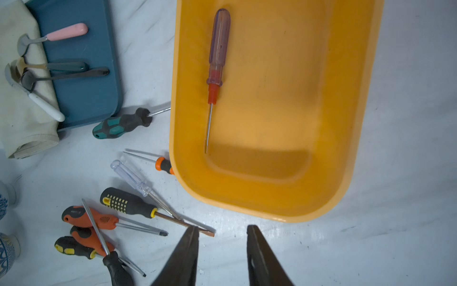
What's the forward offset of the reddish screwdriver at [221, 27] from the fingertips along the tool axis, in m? approx. 0.160 m
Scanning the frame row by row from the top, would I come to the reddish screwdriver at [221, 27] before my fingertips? yes
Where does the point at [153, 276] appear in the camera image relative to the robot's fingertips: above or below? below
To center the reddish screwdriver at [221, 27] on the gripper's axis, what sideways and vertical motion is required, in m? left by 0.002 m, up by 0.117 m
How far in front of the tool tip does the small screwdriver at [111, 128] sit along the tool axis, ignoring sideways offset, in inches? approx. 6.2 in
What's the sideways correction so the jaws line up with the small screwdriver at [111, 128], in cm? left by 16.4 cm
